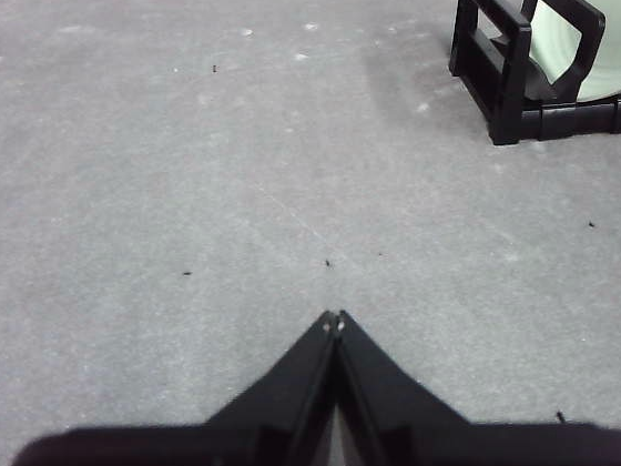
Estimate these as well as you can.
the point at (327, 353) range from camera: 4.2 inches
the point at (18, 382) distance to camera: 8.6 inches
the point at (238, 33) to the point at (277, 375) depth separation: 15.6 inches
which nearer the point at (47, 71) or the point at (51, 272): the point at (51, 272)
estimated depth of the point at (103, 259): 10.7 inches
